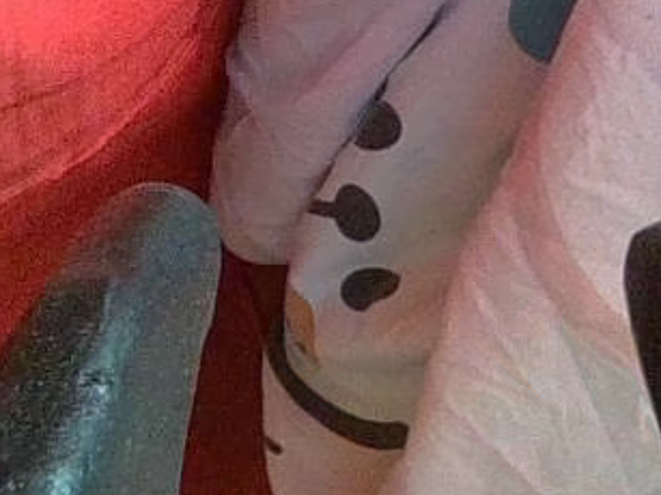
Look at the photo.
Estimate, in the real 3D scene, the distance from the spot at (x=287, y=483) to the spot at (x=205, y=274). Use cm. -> 22.5 cm
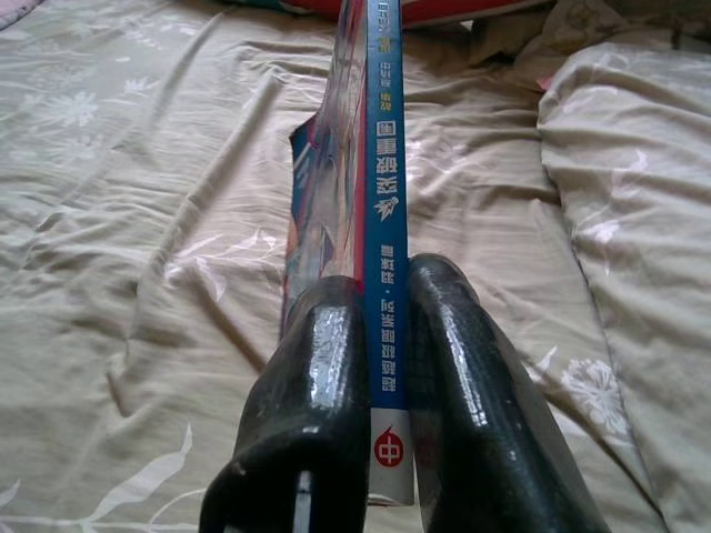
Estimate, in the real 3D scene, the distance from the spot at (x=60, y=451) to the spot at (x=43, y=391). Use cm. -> 5.1 cm
